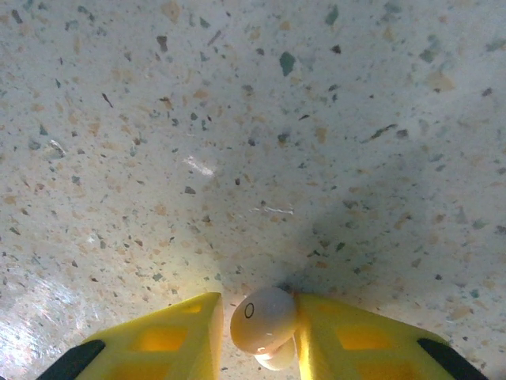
the speckled table at pixel column 236, row 119 range from camera - 2.8 inches.
width of the pale bud at pixel column 265, row 314 - 0.7 inches.
the pale bud at pixel column 265, row 314 distance from lens - 3.2 inches.
